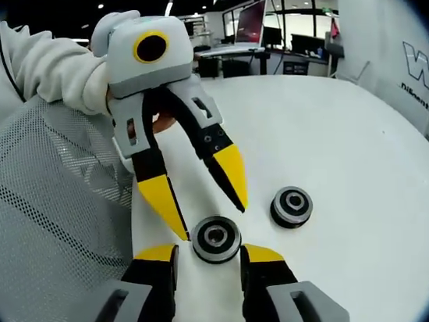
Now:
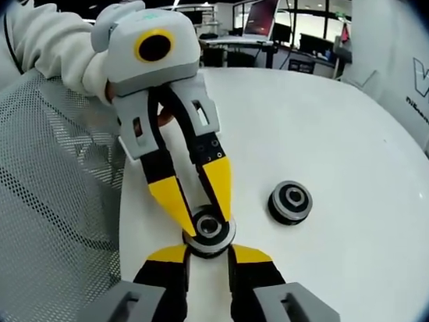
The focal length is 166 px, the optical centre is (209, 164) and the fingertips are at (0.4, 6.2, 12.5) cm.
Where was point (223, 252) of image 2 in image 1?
[232, 258]
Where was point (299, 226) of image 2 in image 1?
[301, 228]
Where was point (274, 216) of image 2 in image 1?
[277, 220]
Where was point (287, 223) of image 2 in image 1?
[289, 226]
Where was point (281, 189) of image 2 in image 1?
[282, 195]
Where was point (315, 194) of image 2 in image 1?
[316, 196]
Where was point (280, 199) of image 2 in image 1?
[281, 205]
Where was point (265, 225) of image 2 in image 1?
[269, 230]
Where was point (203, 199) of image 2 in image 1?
[208, 212]
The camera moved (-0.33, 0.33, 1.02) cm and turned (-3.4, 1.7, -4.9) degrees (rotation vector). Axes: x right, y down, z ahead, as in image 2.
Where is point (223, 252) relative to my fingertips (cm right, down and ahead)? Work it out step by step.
Match in image 1: (232, 258)
Lens distortion: too large to triangulate
Depth by eye ≈ 12.3 cm
Right of the camera ≈ 1.1 cm
Down from the camera ≈ 7.3 cm
From the fingertips = (right, down, depth) − fingertips = (1.1, 7.3, 12.3) − (0.4, 6.2, 12.5) = (0.7, 1.1, -0.2) cm
Would the fingertips close on that exact spot? maybe
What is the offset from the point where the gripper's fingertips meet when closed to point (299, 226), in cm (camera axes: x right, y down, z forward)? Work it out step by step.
Match in image 1: (301, 228)
Lens distortion: too large to triangulate
Depth by eye ≈ 13.6 cm
Right of the camera ≈ 8.7 cm
Down from the camera ≈ 6.0 cm
From the fingertips = (right, down, depth) − fingertips = (8.7, 6.0, 13.6) − (0.4, 6.2, 12.5) = (8.3, -0.2, 1.1) cm
Would the fingertips close on that exact spot? no
